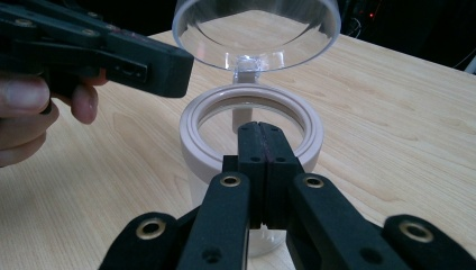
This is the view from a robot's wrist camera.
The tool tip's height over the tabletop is 0.097 meters.
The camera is 0.177 meters above the tabletop.
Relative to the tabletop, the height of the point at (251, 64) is 0.100 meters.
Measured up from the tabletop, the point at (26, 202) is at 0.000 meters.
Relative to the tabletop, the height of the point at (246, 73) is 0.097 meters.
